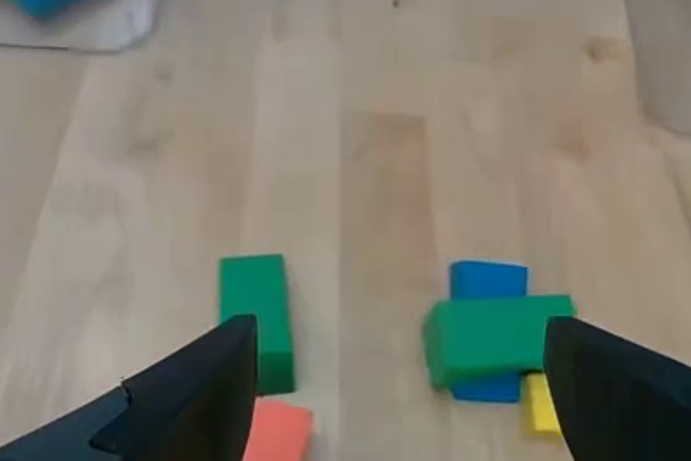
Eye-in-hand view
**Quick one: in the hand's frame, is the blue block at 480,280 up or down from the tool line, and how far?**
The gripper should go 4.0 cm down.

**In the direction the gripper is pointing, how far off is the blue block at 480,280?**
Close to 13.1 cm.

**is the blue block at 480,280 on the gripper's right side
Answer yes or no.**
Yes.

